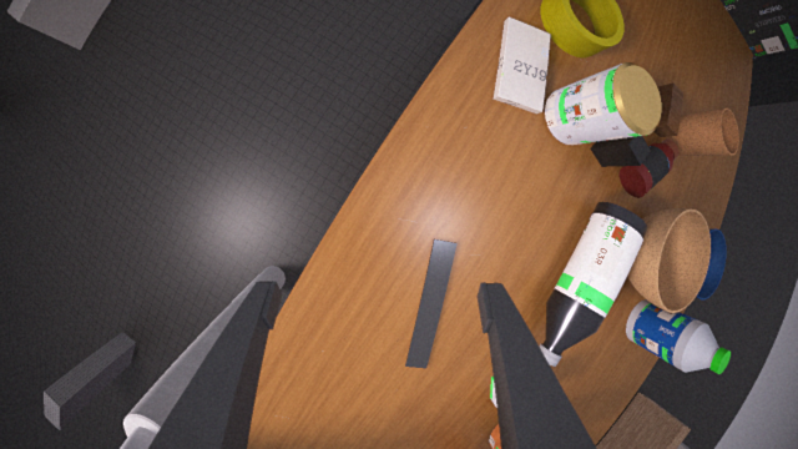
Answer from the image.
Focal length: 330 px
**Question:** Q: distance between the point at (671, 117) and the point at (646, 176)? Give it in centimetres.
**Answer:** 11.0

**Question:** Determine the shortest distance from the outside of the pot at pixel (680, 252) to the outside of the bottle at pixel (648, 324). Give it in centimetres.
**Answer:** 1.1

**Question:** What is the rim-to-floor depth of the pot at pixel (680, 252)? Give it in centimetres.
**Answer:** 7.5

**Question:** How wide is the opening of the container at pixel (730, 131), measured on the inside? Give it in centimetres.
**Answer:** 5.7

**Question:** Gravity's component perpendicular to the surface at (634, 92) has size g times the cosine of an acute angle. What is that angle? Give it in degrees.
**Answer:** 0

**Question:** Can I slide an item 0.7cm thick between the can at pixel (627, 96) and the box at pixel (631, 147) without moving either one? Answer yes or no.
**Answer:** yes

